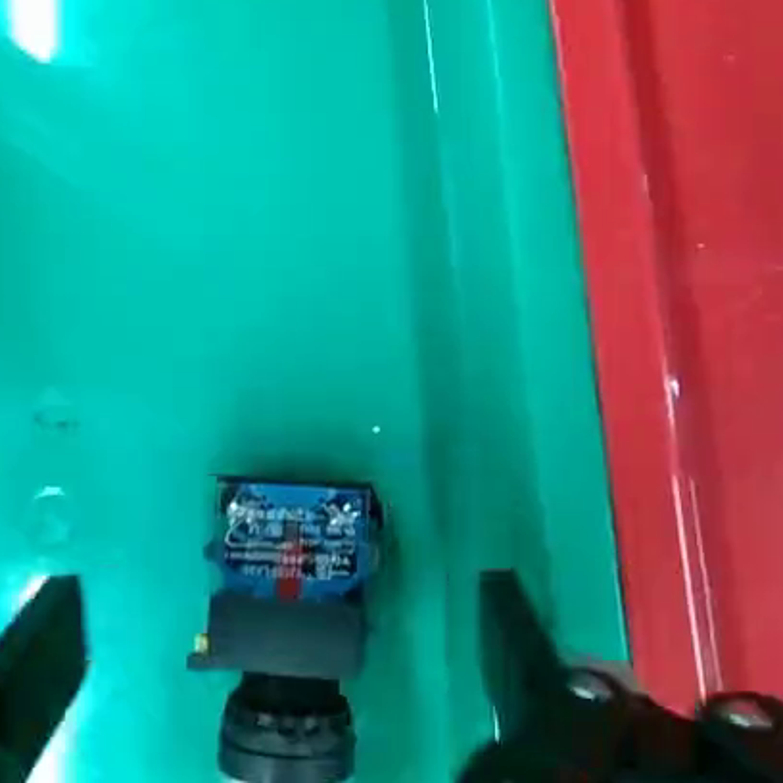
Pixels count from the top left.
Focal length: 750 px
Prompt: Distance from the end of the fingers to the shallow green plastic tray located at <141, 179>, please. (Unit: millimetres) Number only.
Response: 113

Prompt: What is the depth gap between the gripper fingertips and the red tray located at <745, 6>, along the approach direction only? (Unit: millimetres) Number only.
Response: 49

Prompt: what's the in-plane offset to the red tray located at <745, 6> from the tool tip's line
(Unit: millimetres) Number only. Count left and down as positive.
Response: -115, -132

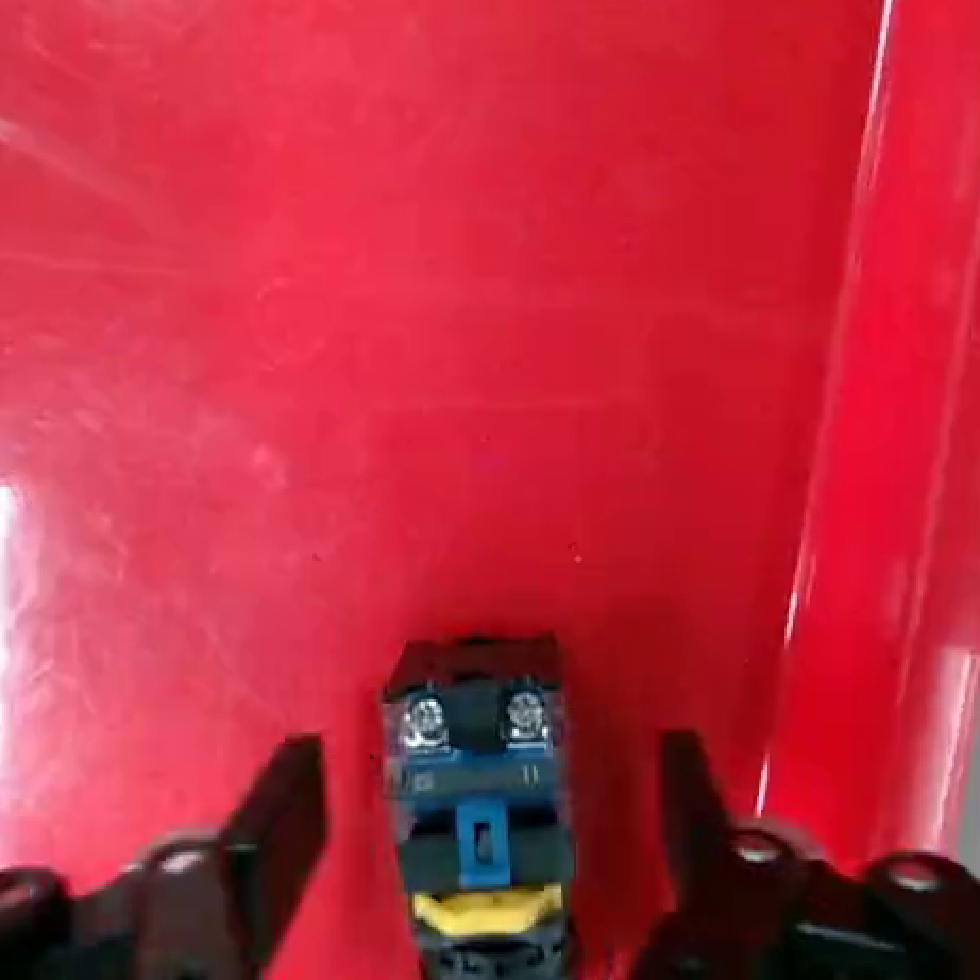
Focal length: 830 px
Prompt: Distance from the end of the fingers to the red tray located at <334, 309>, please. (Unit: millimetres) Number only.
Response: 93

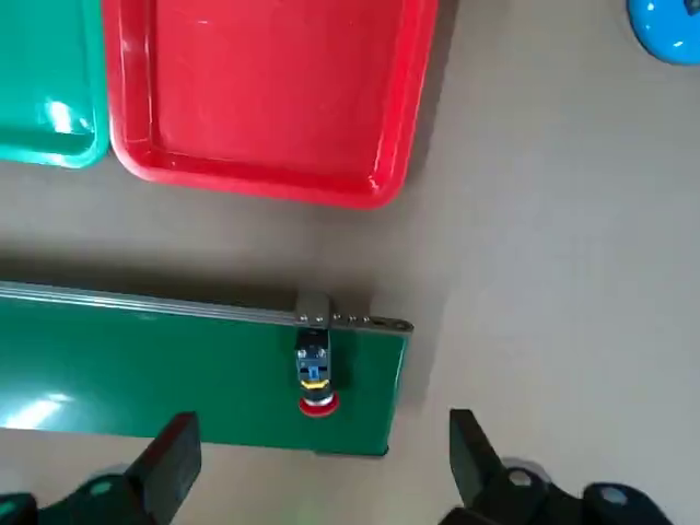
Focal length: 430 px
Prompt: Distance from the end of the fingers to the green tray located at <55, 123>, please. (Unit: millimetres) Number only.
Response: 398

